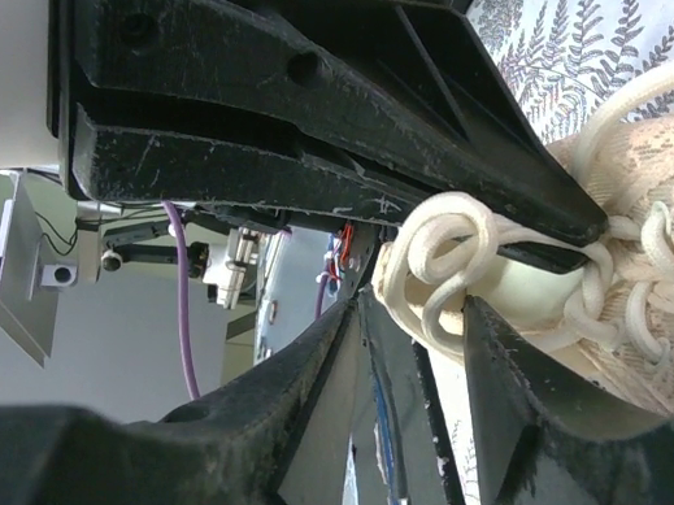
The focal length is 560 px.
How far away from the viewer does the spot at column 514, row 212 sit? 12.9 centimeters
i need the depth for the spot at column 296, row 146 13.6 centimeters
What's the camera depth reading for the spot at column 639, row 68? 20.5 centimeters
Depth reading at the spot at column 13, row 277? 85.7 centimeters
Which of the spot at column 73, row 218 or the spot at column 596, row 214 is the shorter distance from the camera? the spot at column 596, row 214
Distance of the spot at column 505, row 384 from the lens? 8.7 centimeters
